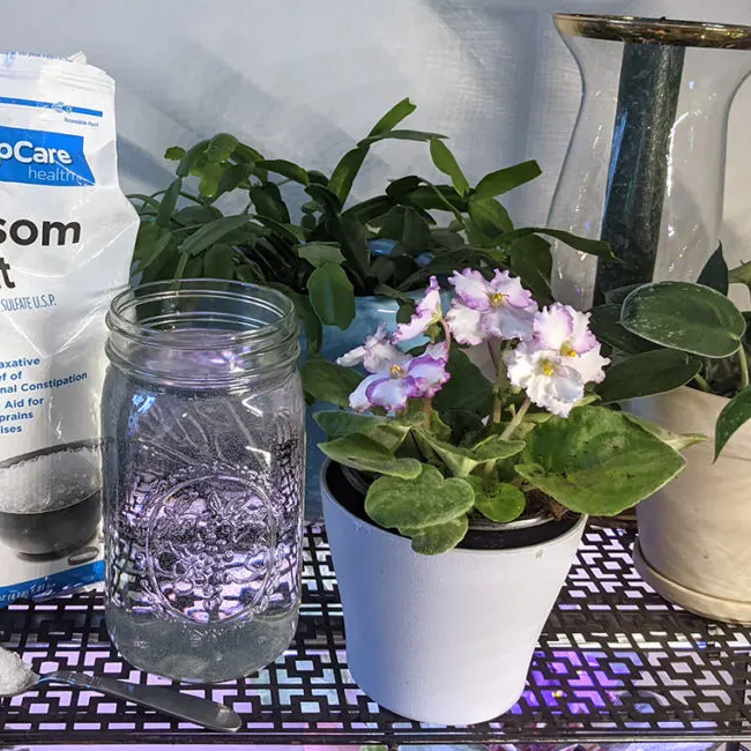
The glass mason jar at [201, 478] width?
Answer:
roughly 3.6 in
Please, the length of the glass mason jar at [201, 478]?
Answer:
roughly 7.5 in
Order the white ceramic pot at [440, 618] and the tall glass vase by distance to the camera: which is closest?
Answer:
the white ceramic pot
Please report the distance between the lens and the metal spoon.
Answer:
roughly 23.8 in
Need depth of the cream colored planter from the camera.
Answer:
roughly 24.6 in
